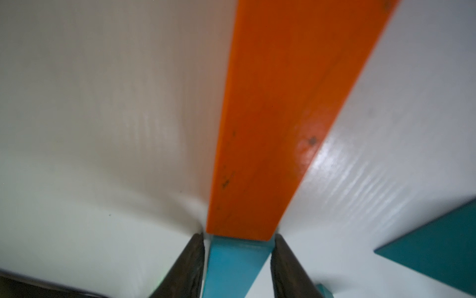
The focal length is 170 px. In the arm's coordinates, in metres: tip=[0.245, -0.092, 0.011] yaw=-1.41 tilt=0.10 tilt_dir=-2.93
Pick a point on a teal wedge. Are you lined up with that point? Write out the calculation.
Teal wedge: pixel (432, 247)
Spot straight below the gripper: (237, 242)
Gap right in the image ≈ 0.098 m
Gap up in the image ≈ 0.009 m, ignoring height (the point only appears below the landing spot because of the viewpoint)
Image right, in the arm's axes = (cos(yaw), sin(yaw)) = (cos(-1.41), sin(-1.41)) = (0.160, -0.987)
Image up, in the arm's axes = (-sin(yaw), cos(yaw)) = (0.987, 0.160)
Move = gap right × image right + gap up × image up = 0.098 × (0.160, -0.987) + 0.009 × (0.987, 0.160) = (0.025, -0.095) m
New position = tip + move = (0.245, -0.092) + (0.025, -0.095) = (0.270, -0.187) m
Length of the move = √(0.025² + (-0.095)²) = 0.098 m
Lined up (within 0.02 m)? 0.098 ≥ 0.02, so no
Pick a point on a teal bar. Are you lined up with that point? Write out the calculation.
Teal bar: pixel (231, 268)
Spot straight below the gripper: (237, 242)
Gap right in the image ≈ -0.003 m
Gap up in the image ≈ -0.001 m
Image right, in the arm's axes = (cos(yaw), sin(yaw)) = (cos(-1.41), sin(-1.41)) = (0.160, -0.987)
Image up, in the arm's axes = (-sin(yaw), cos(yaw)) = (0.987, 0.160)
Move = gap right × image right + gap up × image up = -0.003 × (0.160, -0.987) + (-0.001) × (0.987, 0.160) = (-0.001, 0.003) m
New position = tip + move = (0.245, -0.092) + (-0.001, 0.003) = (0.244, -0.089) m
Length of the move = √((-0.001)² + 0.003²) = 0.003 m
Lined up (within 0.02 m)? 0.003 < 0.02, so yes
